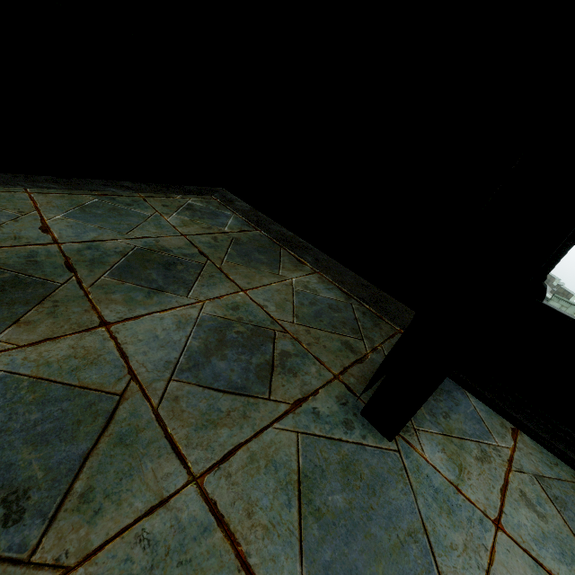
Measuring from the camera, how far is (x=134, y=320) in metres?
2.10

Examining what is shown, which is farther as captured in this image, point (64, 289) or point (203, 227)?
point (203, 227)

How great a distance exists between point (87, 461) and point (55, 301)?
4.05 feet

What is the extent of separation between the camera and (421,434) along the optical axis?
2.01 metres

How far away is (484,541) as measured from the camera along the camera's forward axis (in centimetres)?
154

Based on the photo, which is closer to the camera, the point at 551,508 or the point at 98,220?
the point at 551,508

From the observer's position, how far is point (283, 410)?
1844 mm

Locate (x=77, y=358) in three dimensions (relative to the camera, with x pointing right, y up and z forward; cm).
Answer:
(-125, -43, 172)

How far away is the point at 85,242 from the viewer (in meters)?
2.73

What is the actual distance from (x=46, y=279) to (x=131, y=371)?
1.13 metres

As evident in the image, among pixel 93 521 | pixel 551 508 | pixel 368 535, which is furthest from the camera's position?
pixel 551 508

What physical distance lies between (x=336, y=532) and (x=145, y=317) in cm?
179

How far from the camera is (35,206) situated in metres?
3.00

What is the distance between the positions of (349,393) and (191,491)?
1.22m

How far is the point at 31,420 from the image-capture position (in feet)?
4.53

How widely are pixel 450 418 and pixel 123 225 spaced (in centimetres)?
366

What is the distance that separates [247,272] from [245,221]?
5.12 ft

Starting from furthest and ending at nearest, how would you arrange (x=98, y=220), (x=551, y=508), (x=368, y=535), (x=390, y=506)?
(x=98, y=220)
(x=551, y=508)
(x=390, y=506)
(x=368, y=535)

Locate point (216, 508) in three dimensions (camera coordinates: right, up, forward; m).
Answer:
(-0.32, -1.01, 1.31)

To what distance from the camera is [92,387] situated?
1.60 m

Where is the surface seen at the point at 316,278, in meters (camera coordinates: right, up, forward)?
(0.36, 0.10, 3.53)

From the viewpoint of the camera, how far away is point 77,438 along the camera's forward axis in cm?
137

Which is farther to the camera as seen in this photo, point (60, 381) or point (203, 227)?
point (203, 227)
